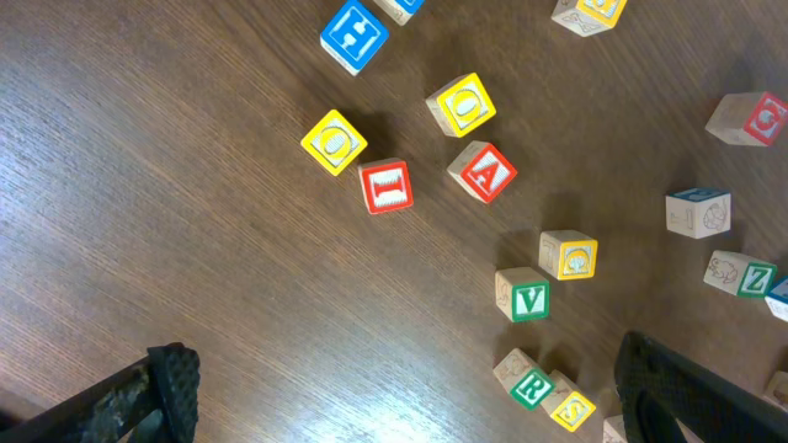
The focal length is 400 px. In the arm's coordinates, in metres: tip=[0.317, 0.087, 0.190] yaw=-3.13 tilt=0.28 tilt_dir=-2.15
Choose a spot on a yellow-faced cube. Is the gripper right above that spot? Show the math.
Yellow-faced cube: at (335, 143)
Spot straight below the gripper: (348, 207)
Gap right in the picture ≈ -0.008 m
Gap up in the picture ≈ 0.047 m
Picture right, in the arm's axes = (cos(yaw), sin(yaw)) = (cos(-3.13), sin(-3.13)) = (-1.000, -0.012)
Picture up, in the arm's axes = (-sin(yaw), cos(yaw)) = (0.012, -1.000)
Move = gap right × picture right + gap up × picture up = -0.008 × (-1.000, -0.012) + 0.047 × (0.012, -1.000) = (0.009, -0.047) m
New position = tip + move = (0.317, 0.087) + (0.009, -0.047) = (0.326, 0.040) m
Distance to move = √(0.009² + (-0.047)²) = 0.048 m
Lined up (within 0.02 m)? 0.048 ≥ 0.02, so no
